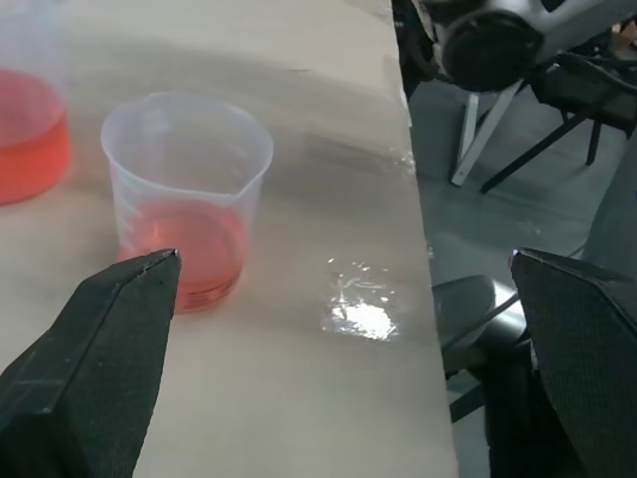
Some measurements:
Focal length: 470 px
Question: What's the camera's distance to the point at column 543, row 294?
Answer: 4 inches

Question: Which one's nearer, the point at column 203, row 194 or the point at column 347, row 321?
a. the point at column 347, row 321
b. the point at column 203, row 194
Answer: b

Question: From this vantage point, how far off is the point at column 376, row 209?
a. 6 inches
b. 13 inches
c. 9 inches
Answer: b

Question: how about the point at column 318, row 186, is it farther than 5.4 inches from the camera
a. Yes
b. No
Answer: a

Question: Estimate the distance between the camera and the point at column 610, row 421.
a. 3 inches
b. 2 inches
Answer: a

Question: distance camera the point at column 312, row 368
a. 5 inches
b. 28 inches
c. 9 inches
d. 16 inches
Answer: c

